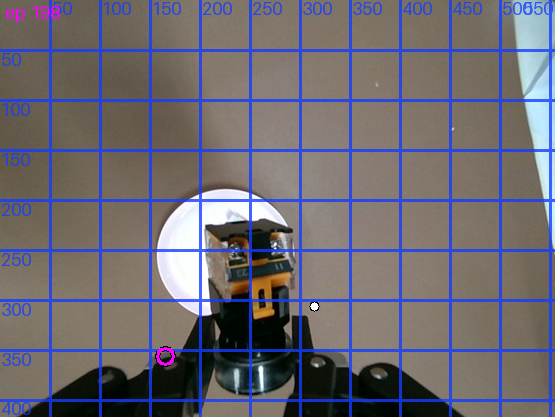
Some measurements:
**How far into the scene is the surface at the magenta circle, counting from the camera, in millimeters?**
The depth is 120 mm.

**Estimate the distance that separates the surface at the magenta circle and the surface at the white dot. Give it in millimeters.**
Straight line: 419 mm.

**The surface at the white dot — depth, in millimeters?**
It's 517 mm away.

